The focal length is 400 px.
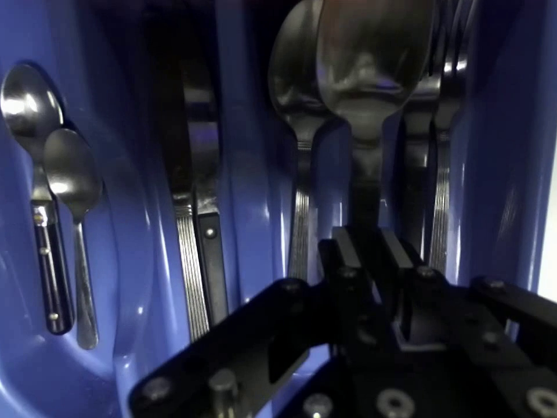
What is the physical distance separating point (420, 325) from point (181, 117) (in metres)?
0.156

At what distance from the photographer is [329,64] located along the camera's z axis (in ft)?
0.479

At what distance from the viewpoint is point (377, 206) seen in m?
0.165

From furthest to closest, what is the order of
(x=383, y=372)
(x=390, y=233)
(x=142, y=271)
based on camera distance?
(x=142, y=271) → (x=390, y=233) → (x=383, y=372)

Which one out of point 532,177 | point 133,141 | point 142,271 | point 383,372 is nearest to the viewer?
point 383,372

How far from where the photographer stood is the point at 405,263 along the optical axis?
0.434 ft

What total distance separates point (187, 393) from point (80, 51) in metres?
0.149

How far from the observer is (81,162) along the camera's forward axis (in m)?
0.208

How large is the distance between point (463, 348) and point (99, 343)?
22.8 cm

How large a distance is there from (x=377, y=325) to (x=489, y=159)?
150 mm

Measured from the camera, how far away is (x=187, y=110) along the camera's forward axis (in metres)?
0.208

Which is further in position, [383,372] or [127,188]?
[127,188]

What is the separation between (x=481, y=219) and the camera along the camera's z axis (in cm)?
21.4

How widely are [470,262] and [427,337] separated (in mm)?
137

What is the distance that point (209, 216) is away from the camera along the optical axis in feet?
0.725

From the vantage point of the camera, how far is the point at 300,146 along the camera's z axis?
210 mm

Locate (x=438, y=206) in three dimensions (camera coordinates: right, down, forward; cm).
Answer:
(8.8, -0.1, 21.6)

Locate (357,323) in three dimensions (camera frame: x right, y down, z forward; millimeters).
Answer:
(19, 28, 96)

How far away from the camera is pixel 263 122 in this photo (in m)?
0.199

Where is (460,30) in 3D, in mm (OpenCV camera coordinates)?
(89, -87, 193)

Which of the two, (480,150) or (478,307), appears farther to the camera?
(480,150)

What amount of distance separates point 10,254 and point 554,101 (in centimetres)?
27.4

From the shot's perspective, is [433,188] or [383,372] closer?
[383,372]
